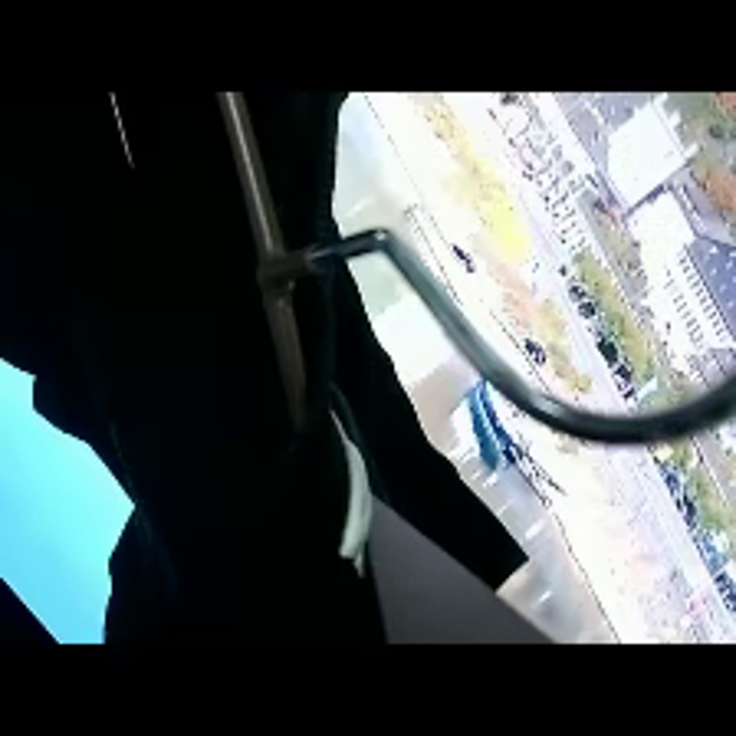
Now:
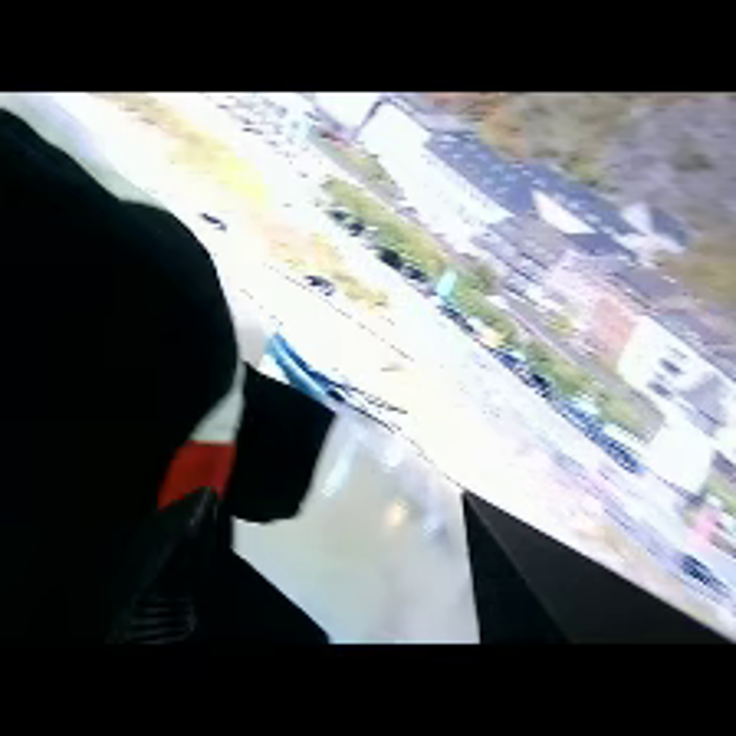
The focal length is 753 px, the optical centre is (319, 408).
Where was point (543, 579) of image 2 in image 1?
on the gripper
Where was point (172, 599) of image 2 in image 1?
on the gripper
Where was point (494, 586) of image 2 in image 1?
on the gripper
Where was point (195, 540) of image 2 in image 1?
on the gripper
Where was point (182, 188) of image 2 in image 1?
[416, 218]
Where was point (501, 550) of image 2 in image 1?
on the gripper
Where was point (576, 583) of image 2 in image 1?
on the gripper
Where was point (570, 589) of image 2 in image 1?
on the gripper
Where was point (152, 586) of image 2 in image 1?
on the gripper
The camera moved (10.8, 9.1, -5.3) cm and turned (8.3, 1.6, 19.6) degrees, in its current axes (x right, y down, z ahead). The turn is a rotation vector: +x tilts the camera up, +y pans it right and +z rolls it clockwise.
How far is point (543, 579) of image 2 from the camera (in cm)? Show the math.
Same point in image 1: it moves with the camera, so can't triangulate
Estimated depth: about 11.8 cm
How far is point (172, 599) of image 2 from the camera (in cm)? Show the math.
Same point in image 1: it moves with the camera, so can't triangulate
Estimated depth: about 13.7 cm
